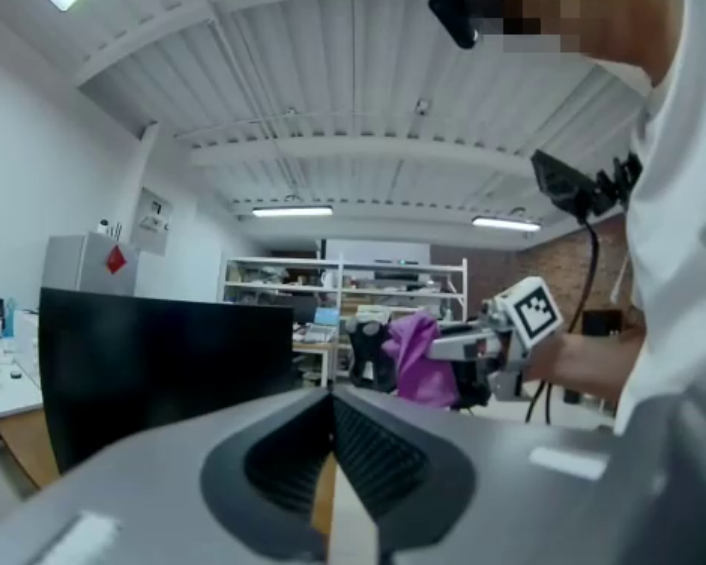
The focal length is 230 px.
Prompt: Between the point at <463, 191> and the point at <425, 80>, which is further from where the shot was taken?
Response: point at <463, 191>

Prompt: Is the distance from the camera to the point at <147, 116> smaller than the distance from the camera to the point at <311, 206>? (Y/N)
Response: Y

Prompt: camera to the point at <161, 190> longer than camera to the point at <424, 292>? (Y/N)
Response: N

Prompt: Looking at this photo, what's the depth of the point at <187, 161>? Measure in m. Number only.
Response: 1.90

Prompt: Work out how far the point at <425, 80> is from the point at <147, 116>. Measure in m. Number only.
Response: 2.43

Prompt: Estimate the true distance between the point at <463, 191> and the point at <161, 190>. Measure in m. Number only.
Response: 3.59

Prompt: Please determine how far apart the point at <311, 206> and the point at <424, 292> are. Measure in m. Number only.
Response: 1.91

